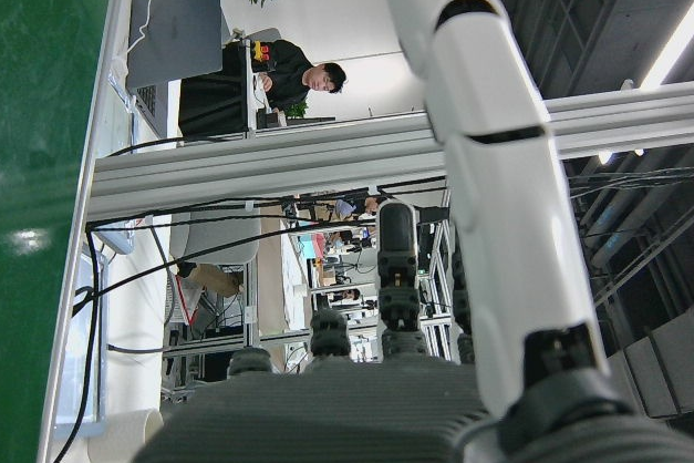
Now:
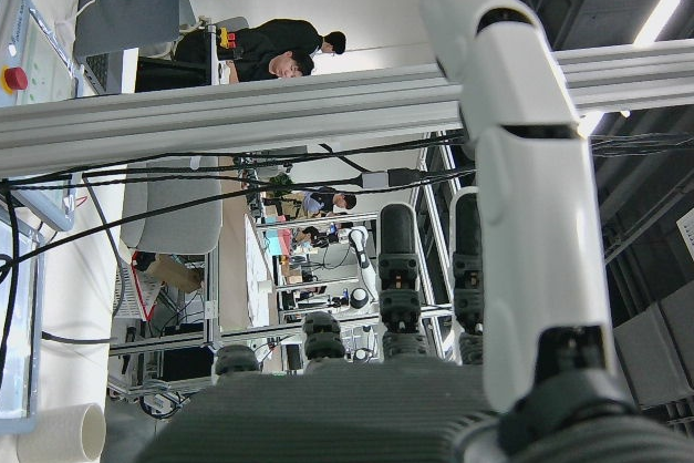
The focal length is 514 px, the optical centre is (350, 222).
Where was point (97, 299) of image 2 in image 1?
[151, 311]
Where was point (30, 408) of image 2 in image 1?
[100, 413]
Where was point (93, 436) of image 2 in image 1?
hidden
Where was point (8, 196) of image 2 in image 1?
[88, 234]
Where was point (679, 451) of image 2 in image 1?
on the gripper
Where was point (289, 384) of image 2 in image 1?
on the gripper
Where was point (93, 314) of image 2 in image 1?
[148, 324]
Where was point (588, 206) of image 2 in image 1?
moved
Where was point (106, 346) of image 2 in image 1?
[160, 354]
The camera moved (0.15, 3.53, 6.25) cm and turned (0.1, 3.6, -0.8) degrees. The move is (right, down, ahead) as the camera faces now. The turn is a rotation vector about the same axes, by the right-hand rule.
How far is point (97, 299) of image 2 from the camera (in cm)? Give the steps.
In image 1: (151, 311)
Lens distortion: small
Corrected for the turn = (151, 311) rotated by (-0.1, -3.6, 0.8) degrees = (112, 311)
Shift in x = 112 - 97 = 15 px
Pixels from centre = 112 - 350 = -238 px
Depth = (focal length · move right - pixels from centre · move ahead) / shift = (514 · 0.15 - (-238) · 6.25) / 15 = (77.1 - (-1487.5)) / 15 = 1564.6 / 15 = 104.3 cm
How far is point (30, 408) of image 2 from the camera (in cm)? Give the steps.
In image 1: (100, 413)
Lens distortion: small
Corrected for the turn = (100, 413) rotated by (-0.1, -3.6, 0.8) degrees = (56, 417)
Shift in x = 56 - 30 = 26 px
Pixels from centre = 56 - 350 = -294 px
Depth = (focal length · move right - pixels from centre · move ahead) / shift = (514 · 0.15 - (-294) · 6.25) / 26 = (77.1 - (-1837.5)) / 26 = 1914.6 / 26 = 73.6 cm
